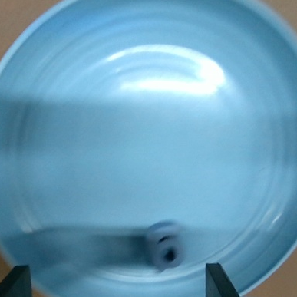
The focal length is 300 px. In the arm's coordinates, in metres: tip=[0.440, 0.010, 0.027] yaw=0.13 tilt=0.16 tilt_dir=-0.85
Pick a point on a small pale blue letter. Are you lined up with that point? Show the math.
Small pale blue letter: at (162, 247)
Going straight down, the gripper lands at: (116, 241)
Offset right in the image ≈ 0.030 m
Offset up in the image ≈ -0.003 m
Image right, in the arm's axes = (cos(yaw), sin(yaw)) = (cos(0.13), sin(0.13)) = (0.992, 0.130)
Image up, in the arm's axes = (-sin(yaw), cos(yaw)) = (-0.130, 0.992)
Move = offset right × image right + offset up × image up = 0.030 × (0.992, 0.130) + (-0.003) × (-0.130, 0.992) = (0.030, 0.001) m
Goal = tip + move = (0.440, 0.010) + (0.030, 0.001) = (0.470, 0.011) m
Distance to move = √(0.030² + 0.001²) = 0.030 m
Lined up (within 0.02 m)? 0.030 ≥ 0.02, so no
